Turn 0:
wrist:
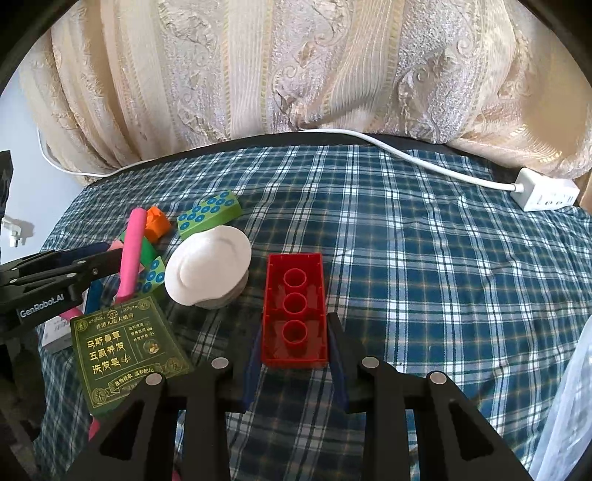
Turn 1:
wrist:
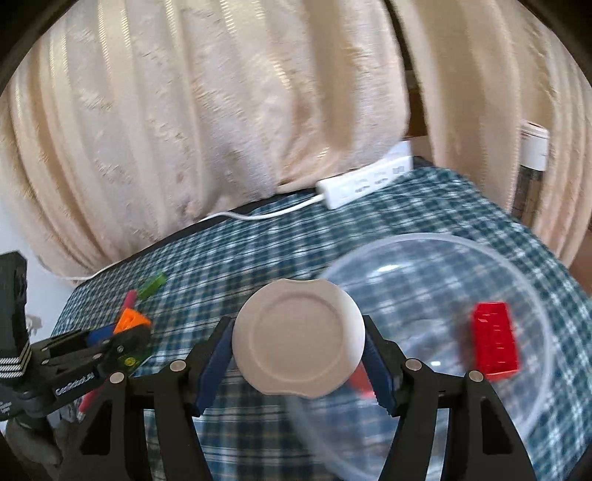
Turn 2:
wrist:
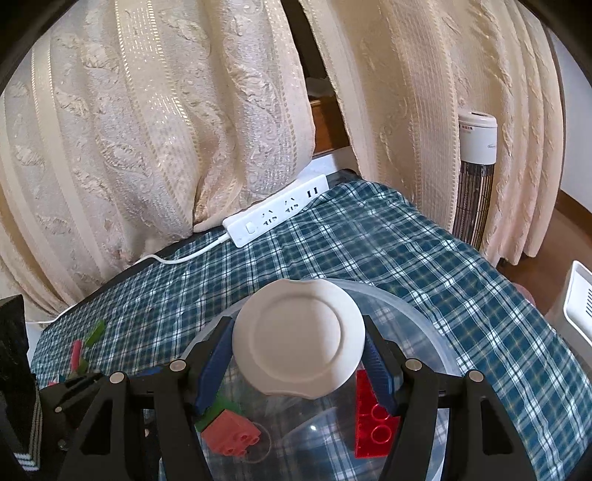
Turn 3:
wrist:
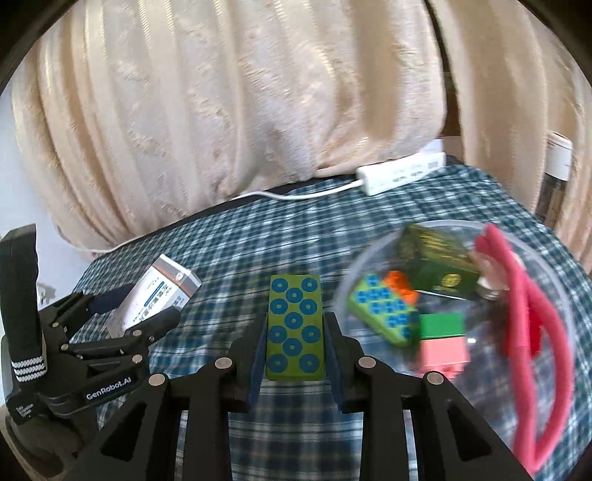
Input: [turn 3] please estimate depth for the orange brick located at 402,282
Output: 7.1 inches
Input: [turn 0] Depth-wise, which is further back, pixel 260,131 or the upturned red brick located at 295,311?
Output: pixel 260,131
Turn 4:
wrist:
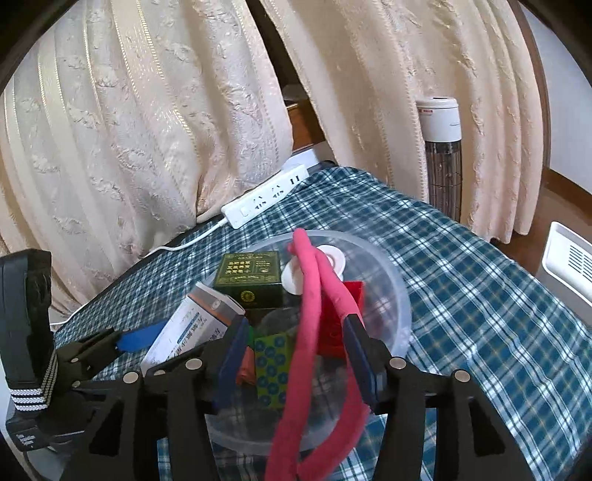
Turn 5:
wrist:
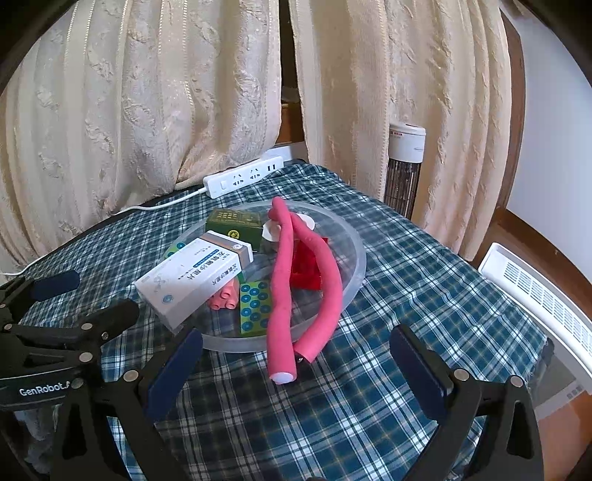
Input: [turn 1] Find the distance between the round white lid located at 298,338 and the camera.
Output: 4.1 inches
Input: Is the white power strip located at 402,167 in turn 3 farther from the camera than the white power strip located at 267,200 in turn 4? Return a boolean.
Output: false
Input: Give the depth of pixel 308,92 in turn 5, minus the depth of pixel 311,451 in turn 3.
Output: 13.0 inches
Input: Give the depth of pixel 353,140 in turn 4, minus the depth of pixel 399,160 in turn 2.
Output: 3.0 inches
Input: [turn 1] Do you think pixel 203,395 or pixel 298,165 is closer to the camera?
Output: pixel 203,395
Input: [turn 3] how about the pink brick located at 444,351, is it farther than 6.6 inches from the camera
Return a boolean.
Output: false
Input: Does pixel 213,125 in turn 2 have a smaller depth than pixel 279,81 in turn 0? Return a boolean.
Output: false
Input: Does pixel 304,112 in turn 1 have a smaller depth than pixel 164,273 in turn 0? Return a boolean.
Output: false
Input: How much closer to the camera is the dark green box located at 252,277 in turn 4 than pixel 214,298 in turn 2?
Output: 2.6 inches
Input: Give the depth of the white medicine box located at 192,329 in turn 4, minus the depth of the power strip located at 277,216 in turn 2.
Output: -8.2 inches
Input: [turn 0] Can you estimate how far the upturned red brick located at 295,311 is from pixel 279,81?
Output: 10.8 inches
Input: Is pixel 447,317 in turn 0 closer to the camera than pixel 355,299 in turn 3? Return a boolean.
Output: true
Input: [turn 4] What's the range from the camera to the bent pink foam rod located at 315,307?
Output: 6.5 inches
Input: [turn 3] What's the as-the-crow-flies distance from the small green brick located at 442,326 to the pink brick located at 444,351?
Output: 0.8 inches
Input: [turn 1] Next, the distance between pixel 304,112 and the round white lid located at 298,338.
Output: 15.6 inches
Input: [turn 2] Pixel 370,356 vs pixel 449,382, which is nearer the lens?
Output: pixel 449,382
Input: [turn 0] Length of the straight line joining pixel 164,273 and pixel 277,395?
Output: 4.4 inches
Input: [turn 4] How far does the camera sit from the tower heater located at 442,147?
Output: 15.6 inches
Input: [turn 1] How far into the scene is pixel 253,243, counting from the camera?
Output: 14.0 inches
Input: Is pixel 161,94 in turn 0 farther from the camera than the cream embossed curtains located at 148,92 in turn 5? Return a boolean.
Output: false
